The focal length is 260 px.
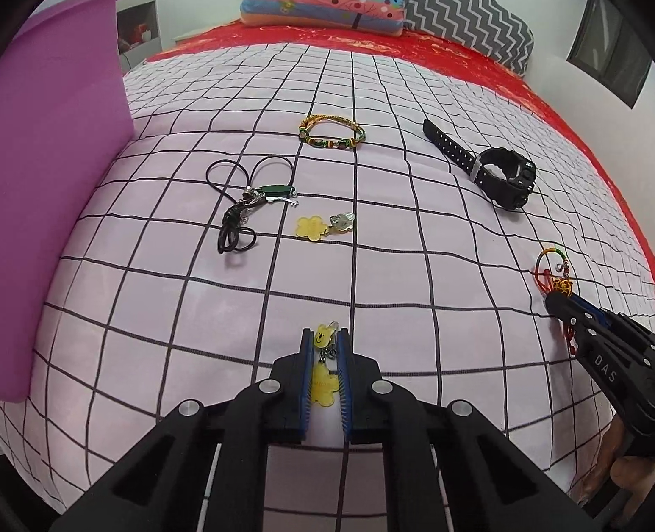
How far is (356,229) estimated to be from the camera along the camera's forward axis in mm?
167

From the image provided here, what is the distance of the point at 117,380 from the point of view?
9.7cm

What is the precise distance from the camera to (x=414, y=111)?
0.920ft

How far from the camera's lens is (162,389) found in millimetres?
103

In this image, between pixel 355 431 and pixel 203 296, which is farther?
pixel 203 296

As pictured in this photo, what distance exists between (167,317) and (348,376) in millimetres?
102

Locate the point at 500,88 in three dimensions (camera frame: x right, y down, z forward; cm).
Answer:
(59.0, -60.9, 58.0)

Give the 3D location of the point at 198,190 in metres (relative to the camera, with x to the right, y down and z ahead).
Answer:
(-0.093, -0.055, 0.167)

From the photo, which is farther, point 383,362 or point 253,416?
point 383,362

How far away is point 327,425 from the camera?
0.106 meters

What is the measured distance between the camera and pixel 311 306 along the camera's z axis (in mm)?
137

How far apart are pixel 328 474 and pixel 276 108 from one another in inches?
12.16

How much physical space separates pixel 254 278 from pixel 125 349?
0.292 feet

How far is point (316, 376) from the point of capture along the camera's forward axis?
11.7 cm

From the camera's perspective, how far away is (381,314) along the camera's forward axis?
0.138 metres

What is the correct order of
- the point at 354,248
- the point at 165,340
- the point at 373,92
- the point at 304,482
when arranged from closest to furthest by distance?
1. the point at 304,482
2. the point at 165,340
3. the point at 354,248
4. the point at 373,92

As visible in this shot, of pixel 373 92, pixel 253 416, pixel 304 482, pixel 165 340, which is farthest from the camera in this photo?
pixel 373 92

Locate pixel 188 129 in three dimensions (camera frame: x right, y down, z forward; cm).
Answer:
(-13.8, -13.7, 20.6)

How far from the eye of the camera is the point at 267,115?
0.744ft

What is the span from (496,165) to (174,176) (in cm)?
31.3

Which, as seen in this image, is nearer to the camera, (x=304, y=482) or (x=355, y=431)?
(x=355, y=431)

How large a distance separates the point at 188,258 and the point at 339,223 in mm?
98

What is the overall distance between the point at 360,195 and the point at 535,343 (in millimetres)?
171
